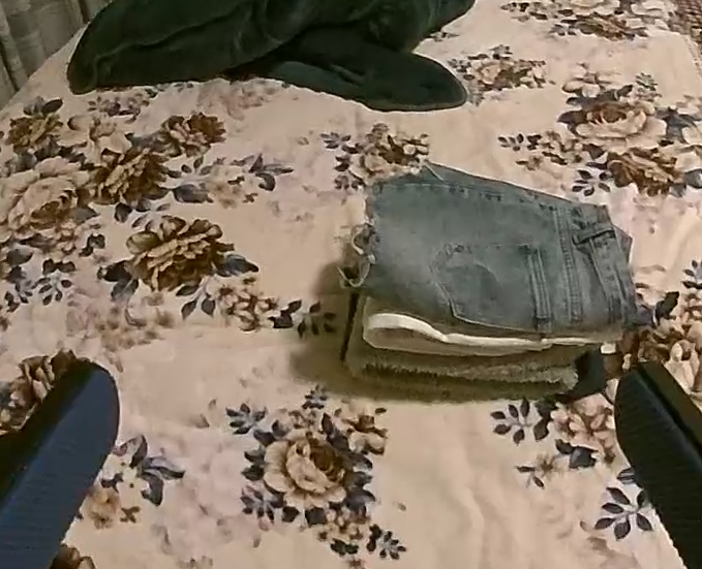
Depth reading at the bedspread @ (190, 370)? Approx. 88.1 cm.
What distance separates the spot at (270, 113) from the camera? Approx. 127.2 cm.
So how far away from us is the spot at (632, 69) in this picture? Approx. 132.0 cm.
